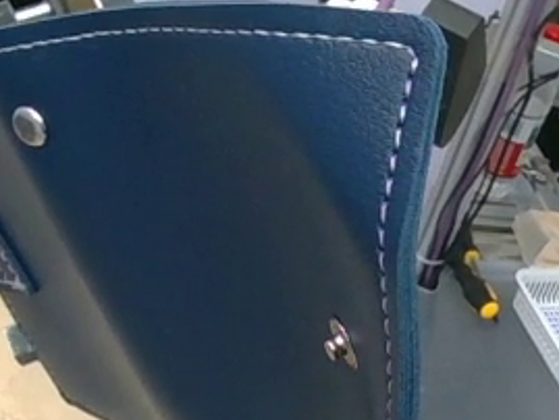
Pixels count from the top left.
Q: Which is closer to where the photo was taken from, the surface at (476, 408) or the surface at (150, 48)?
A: The surface at (150, 48).
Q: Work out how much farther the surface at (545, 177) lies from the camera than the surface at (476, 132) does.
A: 33.9 centimetres.
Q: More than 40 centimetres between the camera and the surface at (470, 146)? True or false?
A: True.
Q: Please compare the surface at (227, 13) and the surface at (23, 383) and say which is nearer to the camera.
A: The surface at (227, 13).
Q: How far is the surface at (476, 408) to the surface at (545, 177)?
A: 47.4 centimetres.
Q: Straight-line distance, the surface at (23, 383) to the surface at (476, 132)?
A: 47.2 centimetres.
